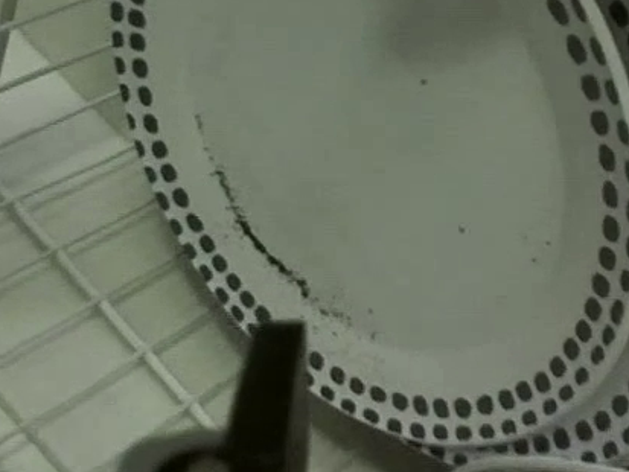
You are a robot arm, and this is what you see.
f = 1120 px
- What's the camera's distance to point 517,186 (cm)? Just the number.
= 38.6
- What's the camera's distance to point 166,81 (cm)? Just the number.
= 50.0
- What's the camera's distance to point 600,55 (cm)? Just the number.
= 33.0
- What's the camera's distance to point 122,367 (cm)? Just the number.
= 56.4
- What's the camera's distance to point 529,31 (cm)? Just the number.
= 35.2
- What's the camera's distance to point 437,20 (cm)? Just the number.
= 37.8
